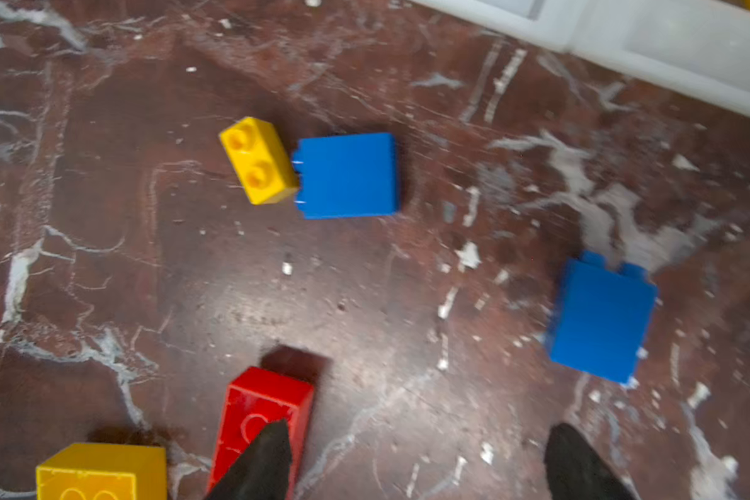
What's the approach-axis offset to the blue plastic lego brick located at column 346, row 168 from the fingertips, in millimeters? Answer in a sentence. The fingertips would draw level with the blue plastic lego brick located at column 346, row 168 after a forward move of 99 millimeters.
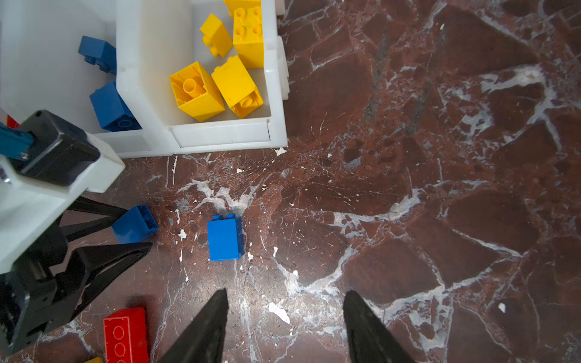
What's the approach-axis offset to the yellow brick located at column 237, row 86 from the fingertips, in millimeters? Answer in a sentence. The fingertips would draw level with the yellow brick located at column 237, row 86 after a forward move of 149 millimeters.
